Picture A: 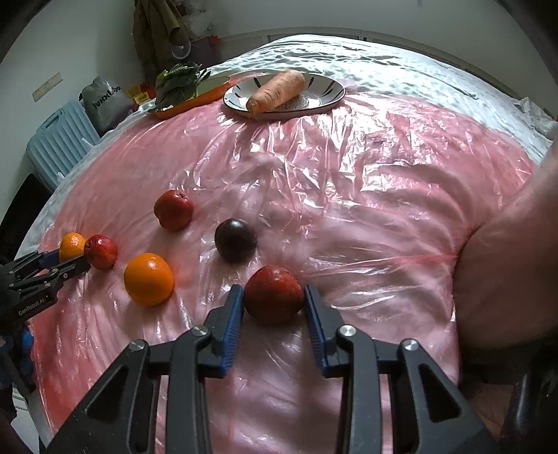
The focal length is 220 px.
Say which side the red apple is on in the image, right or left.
left
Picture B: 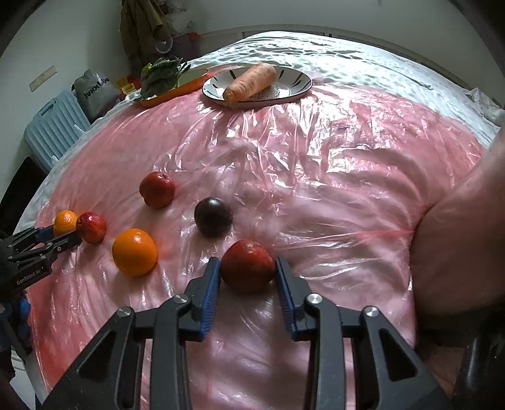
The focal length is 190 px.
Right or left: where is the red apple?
left
